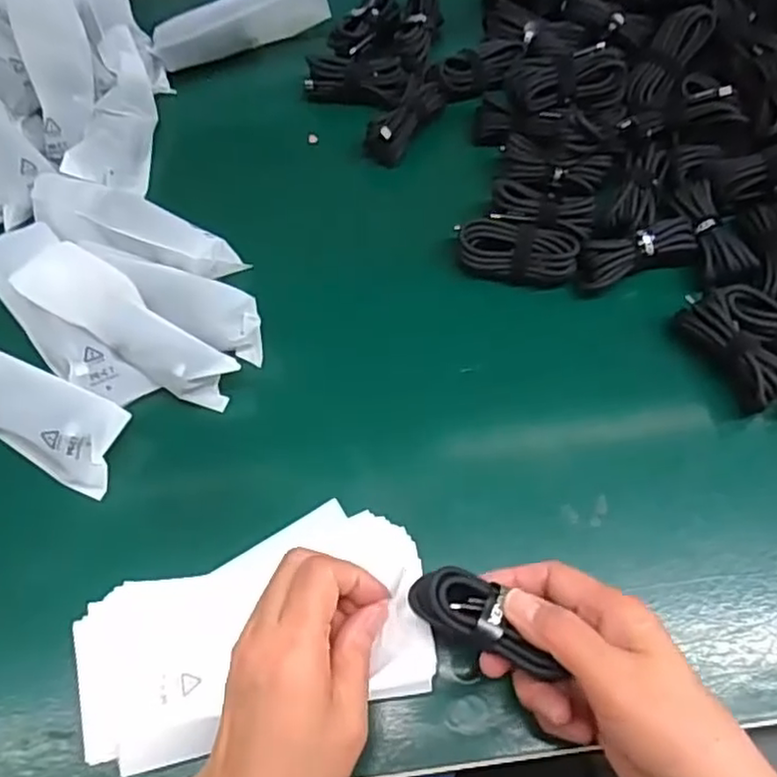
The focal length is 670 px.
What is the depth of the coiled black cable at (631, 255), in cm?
43.6
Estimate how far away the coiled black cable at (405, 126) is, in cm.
50.2
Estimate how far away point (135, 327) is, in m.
0.40
